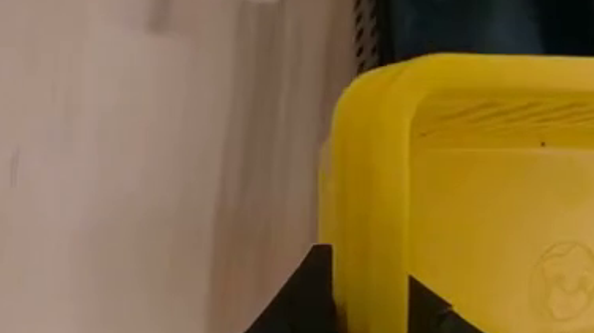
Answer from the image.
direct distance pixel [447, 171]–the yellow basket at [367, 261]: 7.6 cm
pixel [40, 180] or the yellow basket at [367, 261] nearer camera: the yellow basket at [367, 261]
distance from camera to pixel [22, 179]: 22.9 cm
